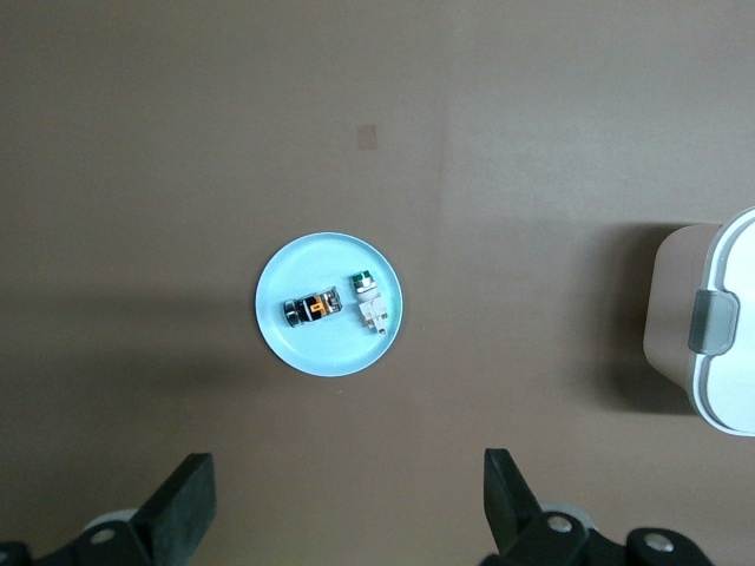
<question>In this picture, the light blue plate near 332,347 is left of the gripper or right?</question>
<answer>Left.</answer>
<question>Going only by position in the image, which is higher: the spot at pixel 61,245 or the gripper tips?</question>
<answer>The spot at pixel 61,245.</answer>
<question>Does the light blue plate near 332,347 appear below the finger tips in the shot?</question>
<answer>No.</answer>
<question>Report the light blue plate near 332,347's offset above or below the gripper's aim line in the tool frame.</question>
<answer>0.053 meters down.</answer>
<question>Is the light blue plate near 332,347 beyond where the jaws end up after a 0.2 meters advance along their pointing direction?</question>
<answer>Yes.</answer>
